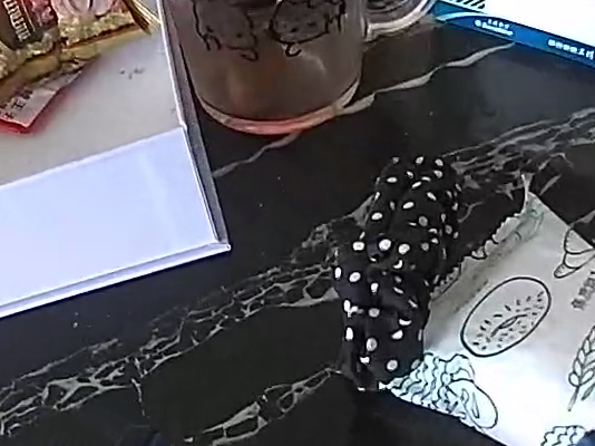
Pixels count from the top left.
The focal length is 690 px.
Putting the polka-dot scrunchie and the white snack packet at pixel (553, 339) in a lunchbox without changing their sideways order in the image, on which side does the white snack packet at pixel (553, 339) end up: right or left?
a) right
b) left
a) right
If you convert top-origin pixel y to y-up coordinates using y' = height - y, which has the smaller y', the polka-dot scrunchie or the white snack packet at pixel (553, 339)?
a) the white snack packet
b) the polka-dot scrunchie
a) the white snack packet
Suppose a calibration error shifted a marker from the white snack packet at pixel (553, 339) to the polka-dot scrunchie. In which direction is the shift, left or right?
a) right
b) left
b) left
